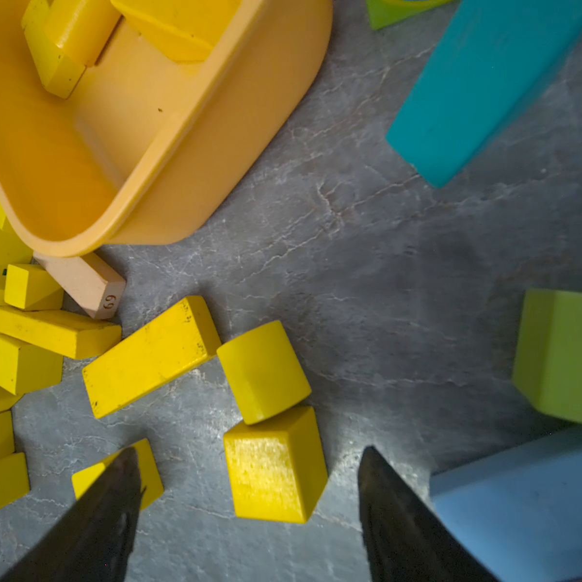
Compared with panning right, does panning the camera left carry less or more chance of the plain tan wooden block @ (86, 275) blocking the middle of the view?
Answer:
More
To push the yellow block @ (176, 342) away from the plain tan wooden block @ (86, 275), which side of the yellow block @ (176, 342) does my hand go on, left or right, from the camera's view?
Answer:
Left
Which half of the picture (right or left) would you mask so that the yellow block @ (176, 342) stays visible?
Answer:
Right
